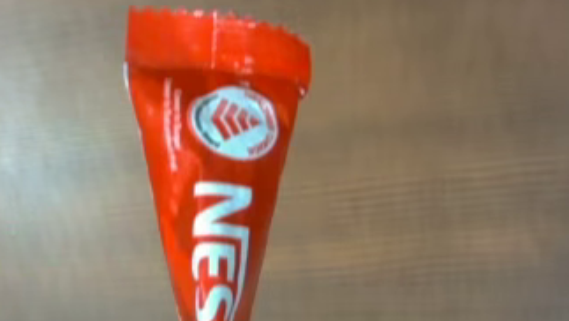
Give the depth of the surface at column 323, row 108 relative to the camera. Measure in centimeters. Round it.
23 centimeters
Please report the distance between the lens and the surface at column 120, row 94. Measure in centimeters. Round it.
24 centimeters
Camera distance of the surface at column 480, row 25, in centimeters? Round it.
22 centimeters
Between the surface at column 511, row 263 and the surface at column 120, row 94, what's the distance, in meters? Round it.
0.17 meters
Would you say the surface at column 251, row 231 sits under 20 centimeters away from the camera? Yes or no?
yes
